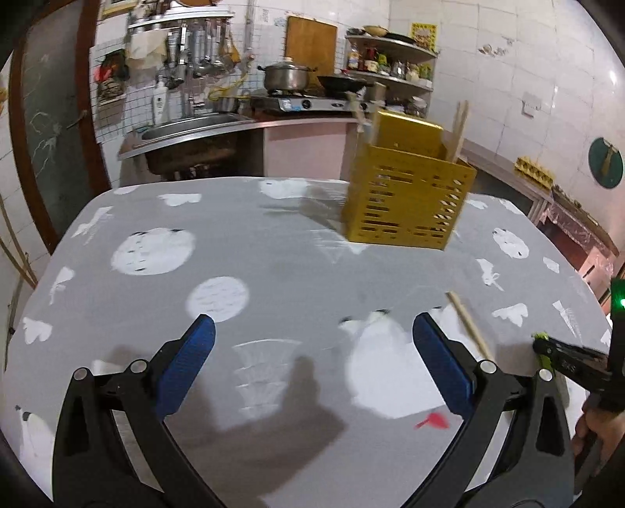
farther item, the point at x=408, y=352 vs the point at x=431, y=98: point at x=431, y=98
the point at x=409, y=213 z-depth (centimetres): 28.3
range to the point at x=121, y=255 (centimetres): 23.9
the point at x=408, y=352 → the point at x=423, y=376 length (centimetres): 2.7
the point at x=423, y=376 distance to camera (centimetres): 17.3
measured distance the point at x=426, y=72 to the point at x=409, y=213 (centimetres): 190.5
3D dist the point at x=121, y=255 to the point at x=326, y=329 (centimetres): 26.6
